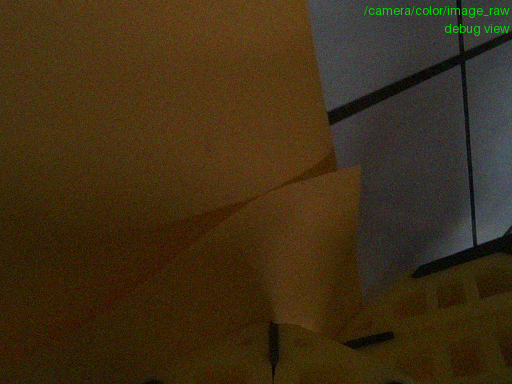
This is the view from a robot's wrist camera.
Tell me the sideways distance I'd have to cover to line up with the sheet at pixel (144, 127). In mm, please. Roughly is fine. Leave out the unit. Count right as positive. -25
